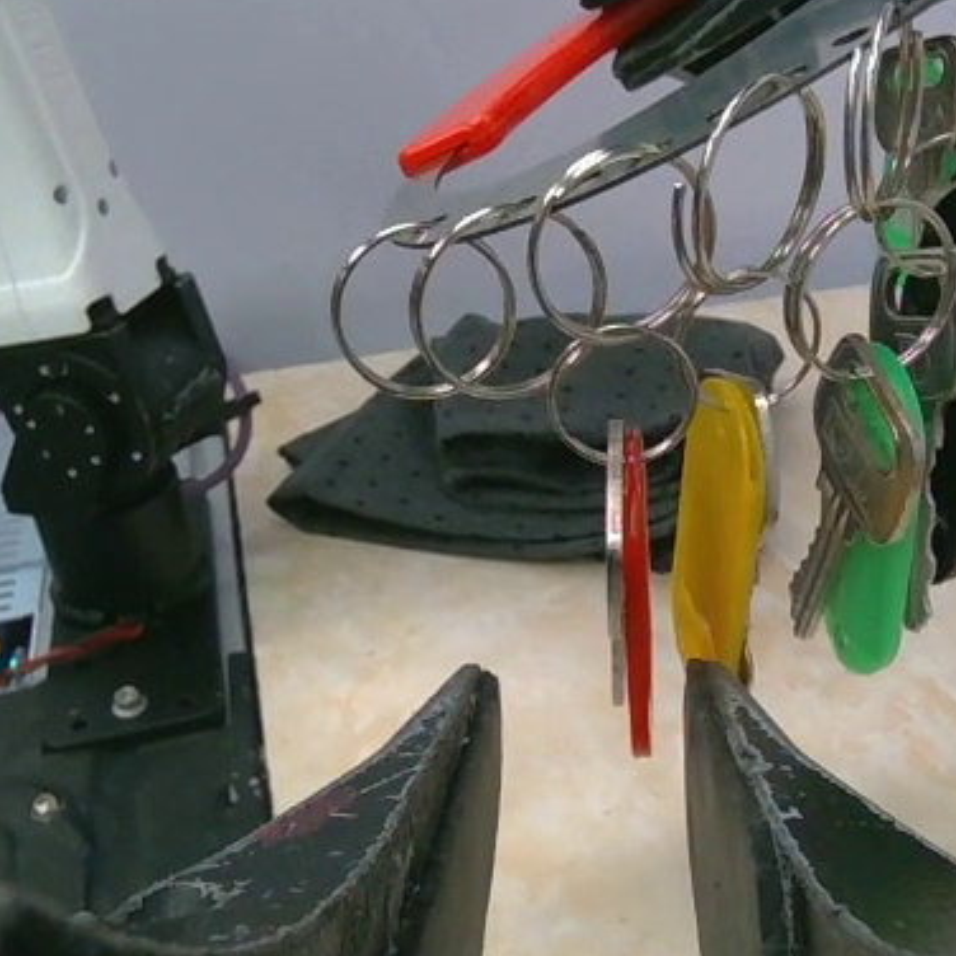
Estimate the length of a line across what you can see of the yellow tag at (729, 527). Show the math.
Real size ≈ 1.1 cm
Edges: (679, 523), (763, 531)
Size in the image = √((763 − 679)² + (531 − 523)²) = 84 px
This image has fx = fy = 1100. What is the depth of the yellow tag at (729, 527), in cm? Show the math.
Depth = focal length × real size / size in the image = 1100 × 1.1 / 84 = 14.4 cm
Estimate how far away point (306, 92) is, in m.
0.694
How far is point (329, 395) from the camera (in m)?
0.698
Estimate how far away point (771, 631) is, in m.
0.501
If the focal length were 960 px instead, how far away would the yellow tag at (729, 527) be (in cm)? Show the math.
Depth = focal length × real size / size in the image = 960 × 1.1 / 84 = 12.6 cm
